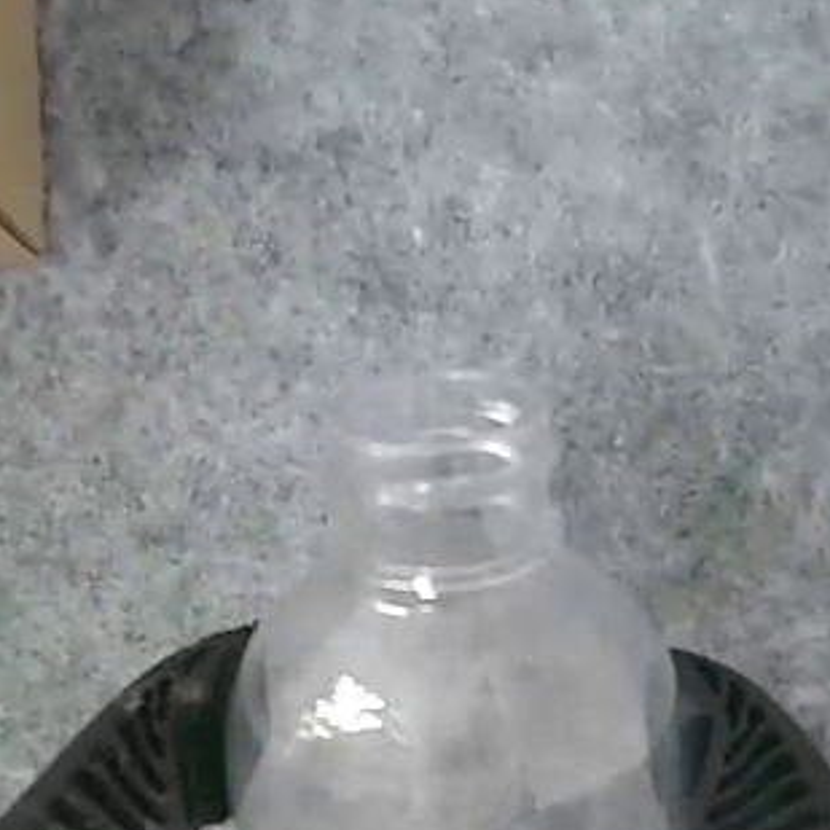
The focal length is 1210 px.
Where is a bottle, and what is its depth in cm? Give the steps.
Location: (457, 793)
Edges: (229, 750), (678, 750)
Size in pixels = 678 − 229 = 449 px
Real size ≈ 4.6 cm
Depth = focal length × real size ÷ size in pixels = 1210 × 4.6 ÷ 449 = 12.4 cm
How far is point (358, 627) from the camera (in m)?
0.132
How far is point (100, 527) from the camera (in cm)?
18.4
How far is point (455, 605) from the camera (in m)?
0.133
